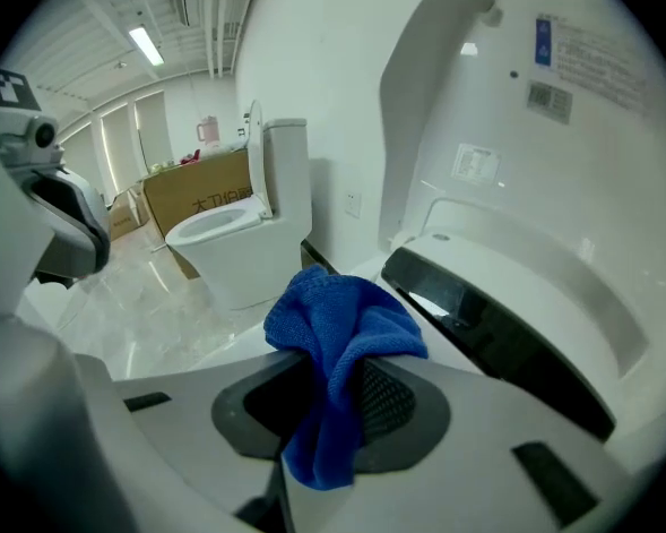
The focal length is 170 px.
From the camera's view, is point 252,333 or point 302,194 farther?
point 302,194

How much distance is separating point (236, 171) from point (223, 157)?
4.04 inches

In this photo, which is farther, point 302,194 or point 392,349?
point 302,194

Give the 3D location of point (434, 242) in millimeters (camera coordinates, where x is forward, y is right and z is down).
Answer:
(192, 125, -29)

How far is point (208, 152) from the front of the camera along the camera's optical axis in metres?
0.690

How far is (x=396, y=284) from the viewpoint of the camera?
0.561 feet

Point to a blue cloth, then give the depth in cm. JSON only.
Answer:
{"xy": [345, 318], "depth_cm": 10.6}

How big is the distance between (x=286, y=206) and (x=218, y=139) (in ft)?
2.527

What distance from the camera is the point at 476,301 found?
0.118m

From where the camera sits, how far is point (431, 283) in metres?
0.148

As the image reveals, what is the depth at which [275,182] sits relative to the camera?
0.532m

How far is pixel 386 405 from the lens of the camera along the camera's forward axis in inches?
2.73

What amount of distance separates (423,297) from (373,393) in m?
0.101

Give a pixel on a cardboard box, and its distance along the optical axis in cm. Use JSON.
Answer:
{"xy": [192, 201], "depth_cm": 73.4}

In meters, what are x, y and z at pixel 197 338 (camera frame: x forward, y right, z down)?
(0.627, -0.622, 0.334)

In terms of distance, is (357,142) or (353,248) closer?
(357,142)

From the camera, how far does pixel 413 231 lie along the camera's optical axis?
0.720 feet

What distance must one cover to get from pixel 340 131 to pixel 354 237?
0.378 metres

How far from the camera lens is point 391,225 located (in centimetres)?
22.7
